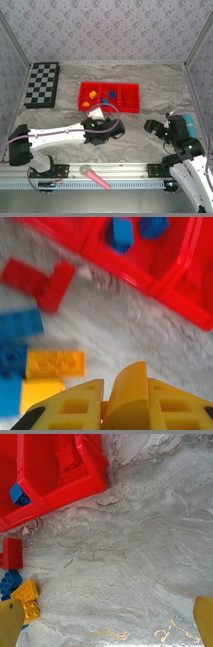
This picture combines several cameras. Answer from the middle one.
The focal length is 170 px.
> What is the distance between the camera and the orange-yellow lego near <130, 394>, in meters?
0.063
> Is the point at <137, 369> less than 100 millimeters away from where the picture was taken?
Yes.
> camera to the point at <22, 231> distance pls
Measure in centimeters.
24.0
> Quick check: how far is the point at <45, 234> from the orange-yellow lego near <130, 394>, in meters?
0.222
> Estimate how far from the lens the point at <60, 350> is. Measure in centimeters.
23.2
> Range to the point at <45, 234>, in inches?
8.6
